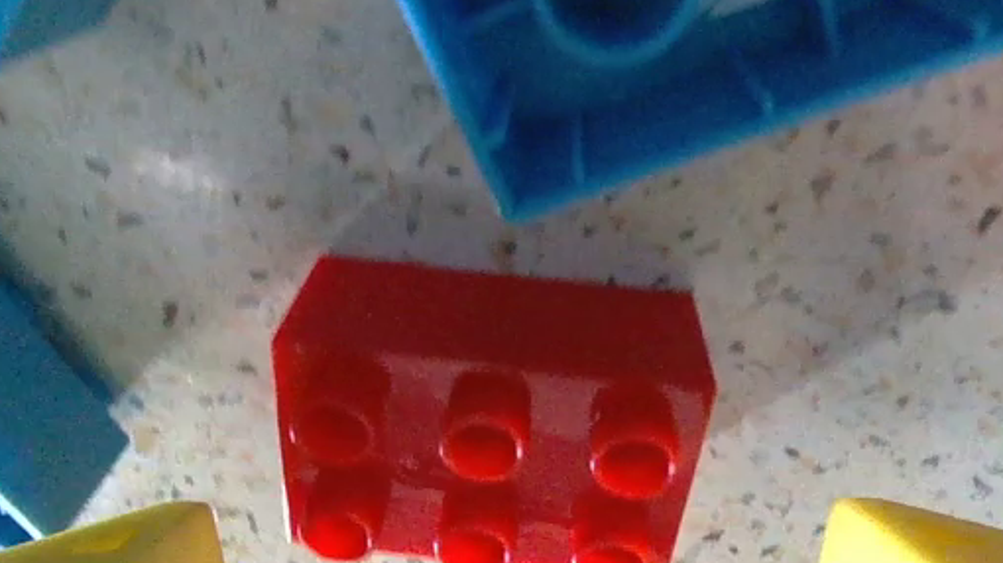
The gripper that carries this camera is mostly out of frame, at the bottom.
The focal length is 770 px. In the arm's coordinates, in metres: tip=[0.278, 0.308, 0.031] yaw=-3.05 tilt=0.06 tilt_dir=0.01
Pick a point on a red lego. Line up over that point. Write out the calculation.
Red lego: pixel (490, 424)
Going straight down, the gripper lands at: (519, 540)
Offset right in the image ≈ -0.002 m
Offset up in the image ≈ 0.021 m
Image right, in the arm's axes = (cos(yaw), sin(yaw)) = (cos(-3.05), sin(-3.05)) = (-0.996, -0.091)
Image up, in the arm's axes = (-sin(yaw), cos(yaw)) = (0.091, -0.996)
Move = offset right × image right + offset up × image up = -0.002 × (-0.996, -0.091) + 0.021 × (0.091, -0.996) = (0.004, -0.021) m
New position = tip + move = (0.278, 0.308) + (0.004, -0.021) = (0.282, 0.287) m
Length of the move = √(0.004² + (-0.021)²) = 0.021 m
Already lined up (within 0.02 m)? 0.021 ≥ 0.02, so no
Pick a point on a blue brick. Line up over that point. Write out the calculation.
Blue brick: pixel (616, 10)
Going straight down, the gripper lands at: (519, 540)
Offset right in the image ≈ 0.010 m
Offset up in the image ≈ 0.060 m
Image right, in the arm's axes = (cos(yaw), sin(yaw)) = (cos(-3.05), sin(-3.05)) = (-0.996, -0.091)
Image up, in the arm's axes = (-sin(yaw), cos(yaw)) = (0.091, -0.996)
Move = offset right × image right + offset up × image up = 0.010 × (-0.996, -0.091) + 0.060 × (0.091, -0.996) = (-0.005, -0.061) m
New position = tip + move = (0.278, 0.308) + (-0.005, -0.061) = (0.273, 0.247) m
Length of the move = √((-0.005)² + (-0.061)²) = 0.061 m
Already lined up (within 0.02 m)? 0.061 ≥ 0.02, so no
